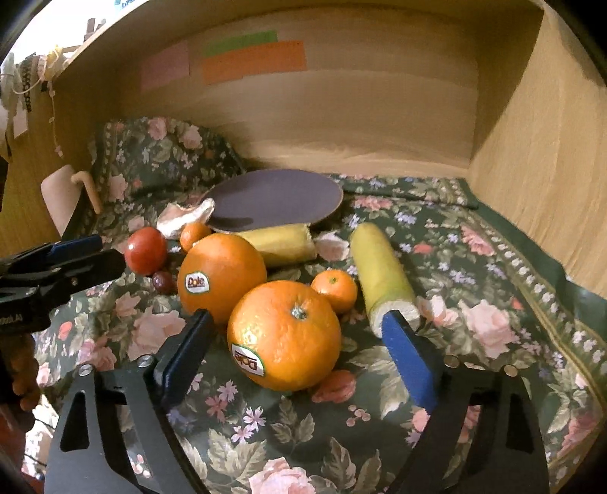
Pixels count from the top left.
(1) From this vantage point, how far off is pixel (277, 108) in inches? Answer in JSON.
Solution: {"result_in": 14.5}
(2) How far into the scene is pixel (463, 410), counting from the camera in inches? Answer in JSON.
Solution: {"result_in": 1.7}
(3) How far does the camera sit from pixel (430, 214) in inches? Answer in JSON.
Solution: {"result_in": 11.2}
(4) farther from camera: pixel (357, 251) than pixel (366, 102)? Answer in JSON.
Solution: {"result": false}
